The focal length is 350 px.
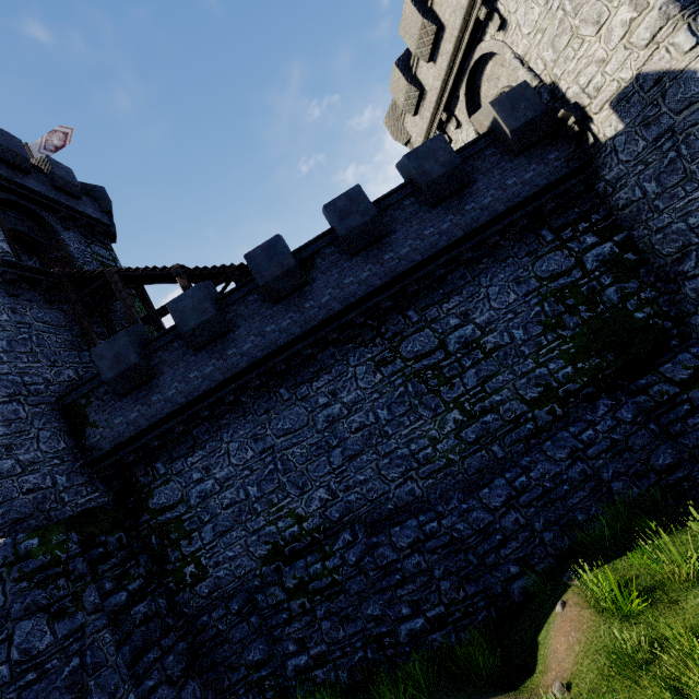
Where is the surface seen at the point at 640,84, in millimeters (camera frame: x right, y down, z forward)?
(7385, -6720, 8867)

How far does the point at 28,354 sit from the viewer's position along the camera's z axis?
12.1 meters

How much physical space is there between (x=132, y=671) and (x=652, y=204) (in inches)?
745

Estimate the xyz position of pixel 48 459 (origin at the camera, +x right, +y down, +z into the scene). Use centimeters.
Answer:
(-932, 340, 1083)

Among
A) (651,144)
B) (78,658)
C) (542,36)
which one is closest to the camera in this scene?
(78,658)

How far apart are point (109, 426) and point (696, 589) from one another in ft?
50.0

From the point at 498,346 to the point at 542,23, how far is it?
9496 mm

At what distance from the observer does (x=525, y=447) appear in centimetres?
1077

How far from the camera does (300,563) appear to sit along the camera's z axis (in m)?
10.9

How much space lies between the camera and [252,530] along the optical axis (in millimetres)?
11445

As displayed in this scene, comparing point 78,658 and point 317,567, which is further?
point 317,567

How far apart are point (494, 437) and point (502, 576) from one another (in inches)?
147

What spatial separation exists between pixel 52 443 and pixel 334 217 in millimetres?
11539

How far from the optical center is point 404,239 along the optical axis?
36.9 feet

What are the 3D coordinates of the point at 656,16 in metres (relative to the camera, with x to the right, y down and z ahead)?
(7.04, -7.62, 8.01)

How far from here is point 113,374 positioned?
11359 mm

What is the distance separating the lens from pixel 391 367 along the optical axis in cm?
1143

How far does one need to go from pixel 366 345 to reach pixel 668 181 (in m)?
9.39

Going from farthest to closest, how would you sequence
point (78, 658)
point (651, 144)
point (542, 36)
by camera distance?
1. point (542, 36)
2. point (651, 144)
3. point (78, 658)

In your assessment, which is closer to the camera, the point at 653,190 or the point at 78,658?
the point at 78,658

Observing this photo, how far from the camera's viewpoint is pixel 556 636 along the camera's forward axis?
23.3 ft

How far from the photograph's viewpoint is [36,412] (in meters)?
11.3

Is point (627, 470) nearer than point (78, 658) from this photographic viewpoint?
No
